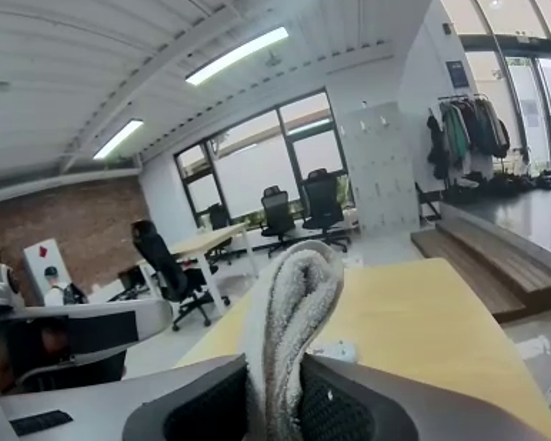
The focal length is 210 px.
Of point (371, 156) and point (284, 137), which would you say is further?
point (284, 137)

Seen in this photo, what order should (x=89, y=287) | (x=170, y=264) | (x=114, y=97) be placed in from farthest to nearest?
1. (x=89, y=287)
2. (x=114, y=97)
3. (x=170, y=264)

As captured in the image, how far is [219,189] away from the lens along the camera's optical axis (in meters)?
4.670

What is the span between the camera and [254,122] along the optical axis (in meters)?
4.097

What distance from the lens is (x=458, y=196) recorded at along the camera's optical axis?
2.537 meters

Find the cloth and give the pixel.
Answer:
[283, 360]

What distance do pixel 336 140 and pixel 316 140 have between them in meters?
0.355

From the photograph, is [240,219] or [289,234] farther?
[240,219]

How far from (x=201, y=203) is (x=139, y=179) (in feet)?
6.039

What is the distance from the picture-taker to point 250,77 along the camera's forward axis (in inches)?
126.85

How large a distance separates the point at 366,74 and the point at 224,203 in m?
3.615

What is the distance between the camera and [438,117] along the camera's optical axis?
8.432 ft

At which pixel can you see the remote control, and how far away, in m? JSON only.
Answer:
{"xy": [333, 350], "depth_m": 0.302}

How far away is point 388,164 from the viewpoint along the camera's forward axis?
2.770 meters

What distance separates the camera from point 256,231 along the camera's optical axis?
4.135 metres

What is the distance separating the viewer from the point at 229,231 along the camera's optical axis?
7.700 feet

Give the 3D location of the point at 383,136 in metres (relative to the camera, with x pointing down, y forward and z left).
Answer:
(-1.174, 2.716, -1.449)

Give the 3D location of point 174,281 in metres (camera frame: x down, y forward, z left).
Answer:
(0.551, 1.825, 0.935)

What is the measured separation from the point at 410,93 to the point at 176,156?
187.14 inches
